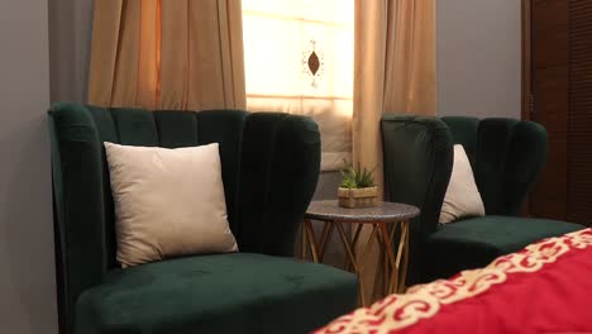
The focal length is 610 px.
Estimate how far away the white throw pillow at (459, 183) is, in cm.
287.5
